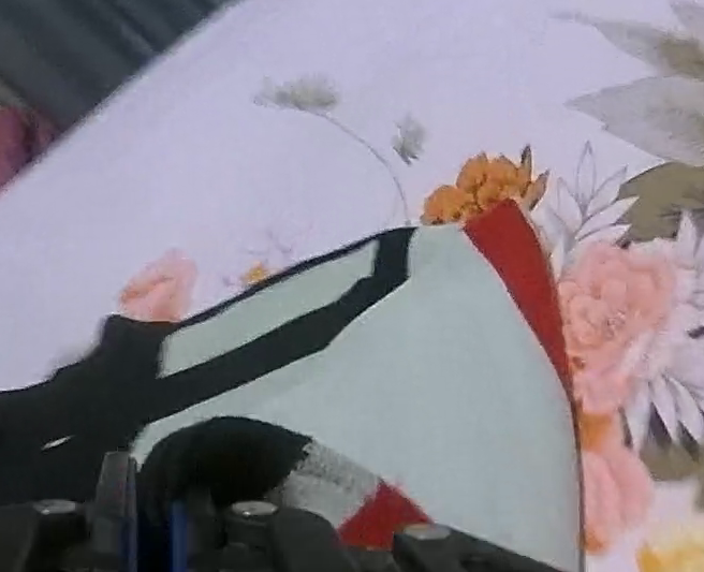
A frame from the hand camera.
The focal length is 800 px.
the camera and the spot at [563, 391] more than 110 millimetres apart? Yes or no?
yes

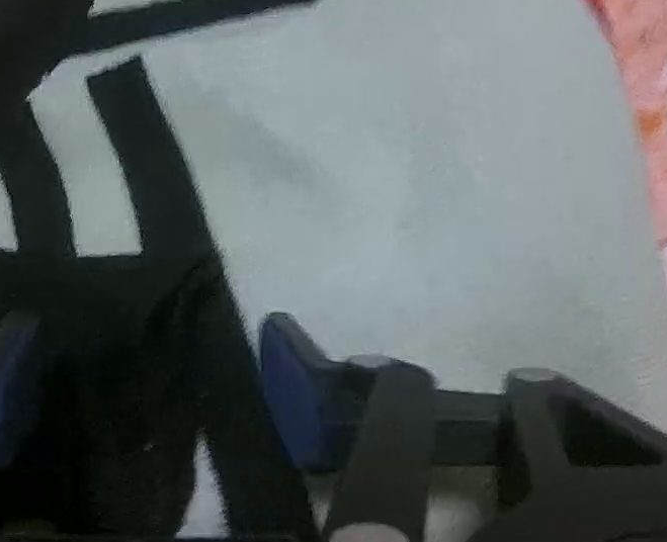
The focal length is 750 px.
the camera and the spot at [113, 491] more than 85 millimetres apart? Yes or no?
yes

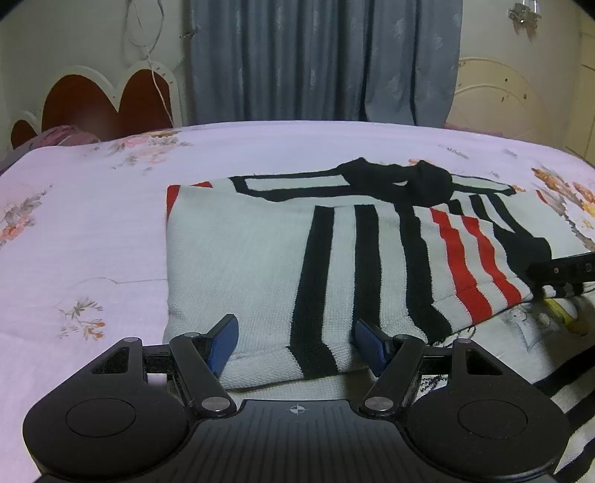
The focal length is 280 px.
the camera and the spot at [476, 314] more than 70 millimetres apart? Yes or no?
yes

